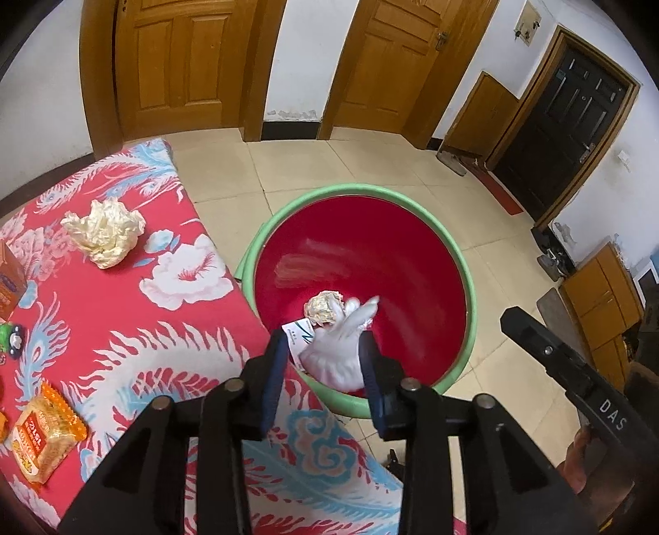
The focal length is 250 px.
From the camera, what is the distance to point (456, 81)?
49.17 inches

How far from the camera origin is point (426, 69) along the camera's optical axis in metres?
1.329

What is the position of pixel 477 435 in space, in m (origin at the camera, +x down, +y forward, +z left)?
(0.049, 0.054, -0.045)

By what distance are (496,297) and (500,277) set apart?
17.6 centimetres

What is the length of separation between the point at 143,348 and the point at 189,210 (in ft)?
0.398

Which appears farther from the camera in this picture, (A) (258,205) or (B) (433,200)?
(B) (433,200)

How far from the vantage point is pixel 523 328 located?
115 mm

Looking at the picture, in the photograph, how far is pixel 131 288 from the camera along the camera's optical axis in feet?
0.462

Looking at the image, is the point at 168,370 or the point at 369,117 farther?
the point at 369,117

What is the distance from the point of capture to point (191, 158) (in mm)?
1075

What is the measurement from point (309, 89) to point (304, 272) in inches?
48.41

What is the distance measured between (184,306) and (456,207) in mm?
1616

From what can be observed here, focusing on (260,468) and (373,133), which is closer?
(260,468)

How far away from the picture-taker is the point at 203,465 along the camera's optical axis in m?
0.043

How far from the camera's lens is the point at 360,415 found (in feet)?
0.529

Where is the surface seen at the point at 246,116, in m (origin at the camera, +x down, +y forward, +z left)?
(-0.838, 1.127, 0.430)

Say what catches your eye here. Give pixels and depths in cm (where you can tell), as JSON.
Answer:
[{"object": "crumpled paper ball", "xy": [324, 307], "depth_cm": 43.4}, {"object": "blurred white tissue", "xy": [342, 350]}, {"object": "red patterned tablecloth", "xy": [124, 309], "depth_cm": 13.1}, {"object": "tiled floor", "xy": [371, 165], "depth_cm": 139.5}, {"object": "orange box", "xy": [10, 276]}, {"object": "card", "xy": [297, 334], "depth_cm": 41.4}]

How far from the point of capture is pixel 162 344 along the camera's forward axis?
128 mm
